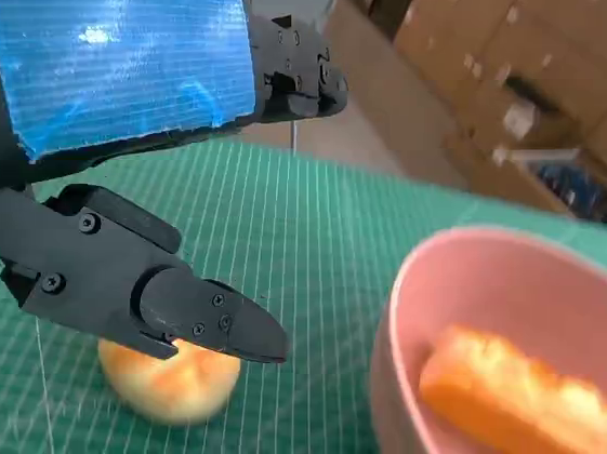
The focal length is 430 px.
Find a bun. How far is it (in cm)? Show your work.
Pixel: (169, 381)
Edge pixels: (108, 382), (235, 382)
Size in pixels = 235 - 108 = 127 px
Real size: about 6.5 cm
Depth = focal length * real size / size in pixels = 430 * 6.5 / 127 = 22.0 cm
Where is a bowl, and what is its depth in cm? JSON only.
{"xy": [423, 293], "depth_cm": 25.0}
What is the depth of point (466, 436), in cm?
22.7
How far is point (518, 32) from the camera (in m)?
1.71
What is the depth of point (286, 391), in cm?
25.0
